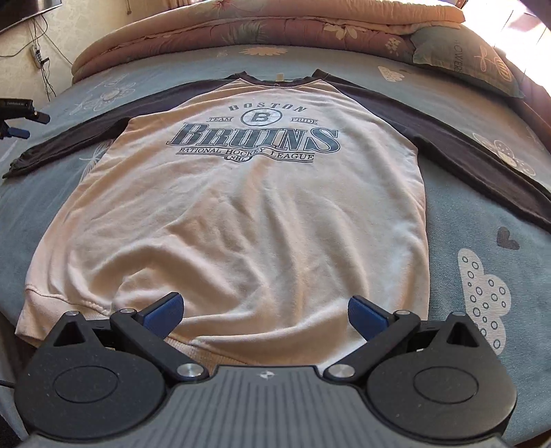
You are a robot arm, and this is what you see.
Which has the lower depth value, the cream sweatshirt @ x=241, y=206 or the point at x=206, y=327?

the point at x=206, y=327

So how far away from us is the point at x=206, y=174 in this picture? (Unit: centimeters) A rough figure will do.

about 27 centimeters

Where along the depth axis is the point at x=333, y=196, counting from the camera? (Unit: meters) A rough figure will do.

about 0.24 meters

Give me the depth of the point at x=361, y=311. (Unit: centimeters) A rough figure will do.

about 11 centimeters

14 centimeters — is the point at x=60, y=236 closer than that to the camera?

no

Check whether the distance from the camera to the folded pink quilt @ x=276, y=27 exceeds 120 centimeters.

no

